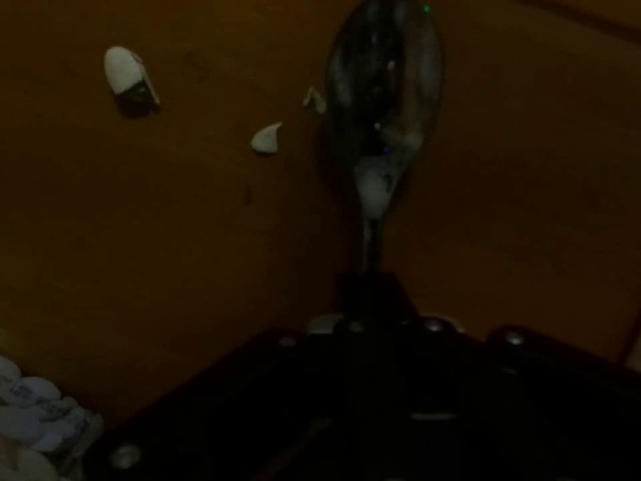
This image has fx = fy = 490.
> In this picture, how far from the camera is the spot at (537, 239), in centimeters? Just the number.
17.5
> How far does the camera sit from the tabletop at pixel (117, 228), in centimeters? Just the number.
17.1
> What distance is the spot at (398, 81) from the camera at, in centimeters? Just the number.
13.3
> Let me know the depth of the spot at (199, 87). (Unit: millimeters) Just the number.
156
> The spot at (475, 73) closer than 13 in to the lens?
yes
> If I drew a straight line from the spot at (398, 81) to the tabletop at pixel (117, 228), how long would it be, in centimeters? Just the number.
10.8
